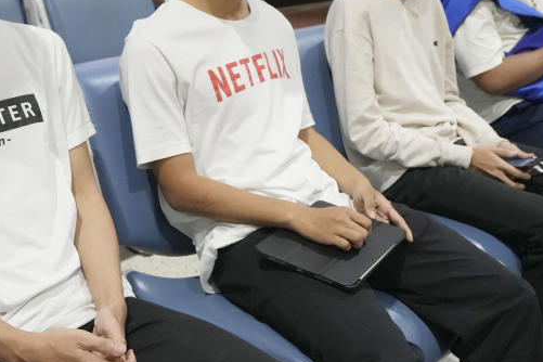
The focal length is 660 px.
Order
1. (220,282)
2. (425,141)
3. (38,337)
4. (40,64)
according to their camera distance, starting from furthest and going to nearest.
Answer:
(425,141), (220,282), (40,64), (38,337)

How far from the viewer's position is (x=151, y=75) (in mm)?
1263

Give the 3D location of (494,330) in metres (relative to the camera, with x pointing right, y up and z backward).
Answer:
(0.44, -0.29, -1.34)

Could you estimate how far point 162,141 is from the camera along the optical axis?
1259mm

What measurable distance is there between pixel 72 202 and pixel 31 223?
0.30 feet

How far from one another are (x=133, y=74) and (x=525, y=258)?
1034 millimetres

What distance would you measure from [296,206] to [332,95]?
583 mm

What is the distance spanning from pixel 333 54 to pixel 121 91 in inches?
24.1

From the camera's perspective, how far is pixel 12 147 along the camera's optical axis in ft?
3.47

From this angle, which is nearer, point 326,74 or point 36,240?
point 36,240

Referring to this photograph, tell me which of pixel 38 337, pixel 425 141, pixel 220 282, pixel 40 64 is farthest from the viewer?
pixel 425 141

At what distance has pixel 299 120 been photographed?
1478mm

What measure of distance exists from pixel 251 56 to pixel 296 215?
1.22 ft

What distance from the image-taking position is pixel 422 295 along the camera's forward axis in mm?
1380

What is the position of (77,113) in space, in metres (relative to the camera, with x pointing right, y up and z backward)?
(-0.35, 0.12, -1.16)

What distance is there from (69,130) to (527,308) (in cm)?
95

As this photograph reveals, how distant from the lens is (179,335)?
1065mm

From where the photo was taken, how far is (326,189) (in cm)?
146

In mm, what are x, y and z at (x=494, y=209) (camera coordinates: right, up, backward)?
(539, -68, -1634)

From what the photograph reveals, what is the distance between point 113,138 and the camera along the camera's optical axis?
1344 mm

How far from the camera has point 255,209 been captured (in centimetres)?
128

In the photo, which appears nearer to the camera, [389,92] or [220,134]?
[220,134]
